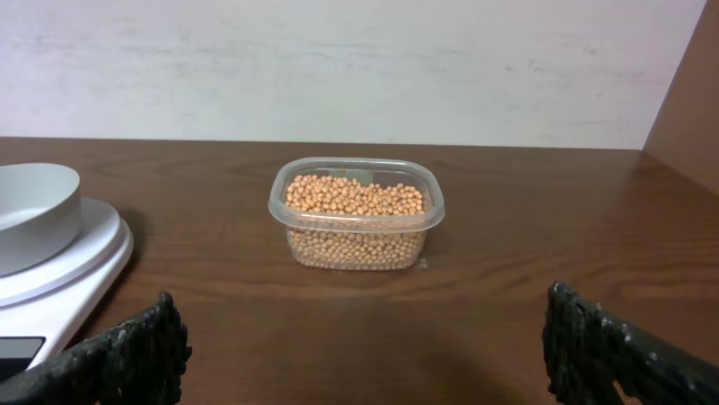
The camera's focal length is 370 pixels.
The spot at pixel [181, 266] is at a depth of 35.4 cm.
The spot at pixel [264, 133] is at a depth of 61.0 cm.
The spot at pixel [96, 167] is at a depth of 52.2 cm.
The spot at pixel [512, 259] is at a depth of 37.7 cm.
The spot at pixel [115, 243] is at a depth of 32.8 cm.
